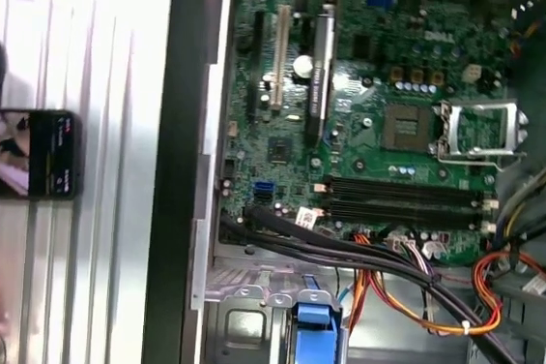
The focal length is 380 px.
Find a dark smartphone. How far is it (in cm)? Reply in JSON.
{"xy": [31, 144], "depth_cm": 33.6}
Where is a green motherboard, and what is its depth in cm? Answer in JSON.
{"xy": [405, 55], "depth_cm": 33.9}
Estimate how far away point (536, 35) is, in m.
0.311
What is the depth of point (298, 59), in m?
0.331
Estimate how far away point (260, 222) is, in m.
0.282
